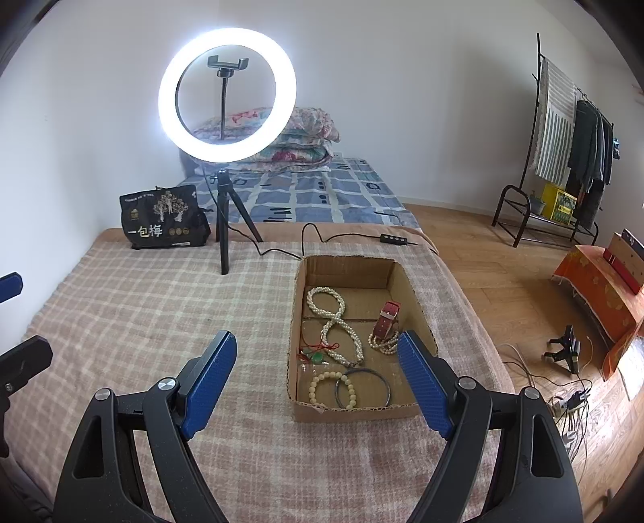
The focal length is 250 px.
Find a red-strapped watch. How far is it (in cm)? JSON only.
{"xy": [387, 316], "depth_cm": 30.6}
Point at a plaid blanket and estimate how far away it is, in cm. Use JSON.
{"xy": [124, 322], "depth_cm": 32.8}
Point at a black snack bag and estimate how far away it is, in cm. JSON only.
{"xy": [157, 218], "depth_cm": 48.7}
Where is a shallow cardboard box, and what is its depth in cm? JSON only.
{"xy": [365, 282], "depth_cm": 42.6}
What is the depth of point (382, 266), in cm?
41.2
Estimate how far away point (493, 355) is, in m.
0.314
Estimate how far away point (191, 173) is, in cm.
109.2
